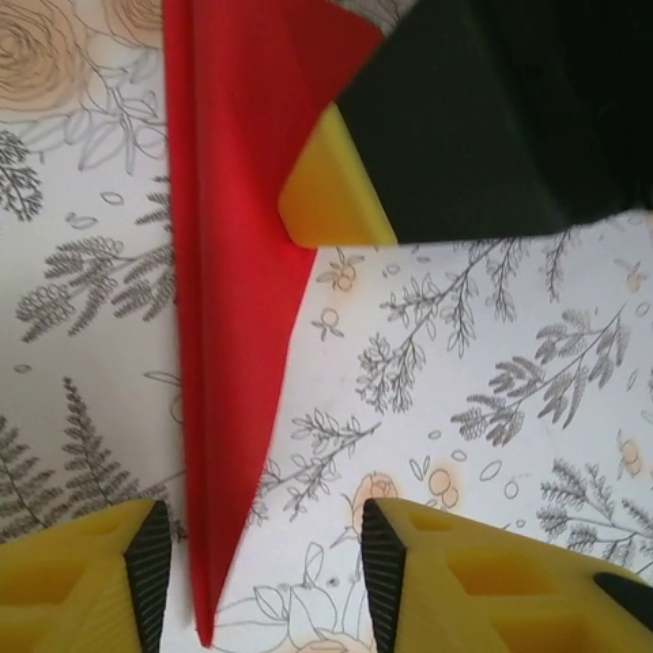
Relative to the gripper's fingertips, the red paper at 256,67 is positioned 0.002 meters left, 0.073 meters up and 0.111 meters forward.
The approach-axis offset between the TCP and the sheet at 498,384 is 0.090 meters.
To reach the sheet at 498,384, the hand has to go right.
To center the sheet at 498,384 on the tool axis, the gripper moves 0.084 meters right and 0.028 meters down.
